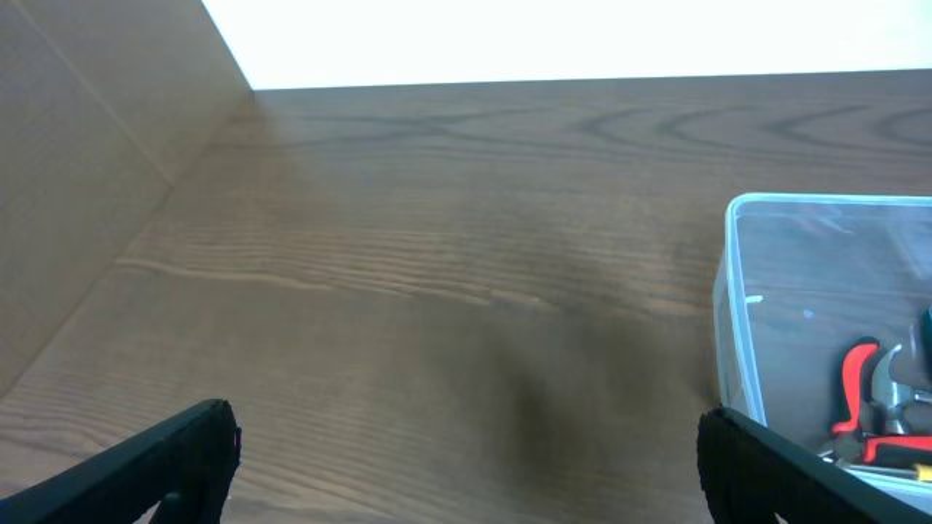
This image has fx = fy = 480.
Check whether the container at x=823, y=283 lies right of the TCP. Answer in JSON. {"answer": true}
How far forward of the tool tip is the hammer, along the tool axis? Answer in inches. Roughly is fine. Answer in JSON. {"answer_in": 7}
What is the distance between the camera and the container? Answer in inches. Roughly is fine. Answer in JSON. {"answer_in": 15}
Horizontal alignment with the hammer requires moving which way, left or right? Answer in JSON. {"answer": "right"}
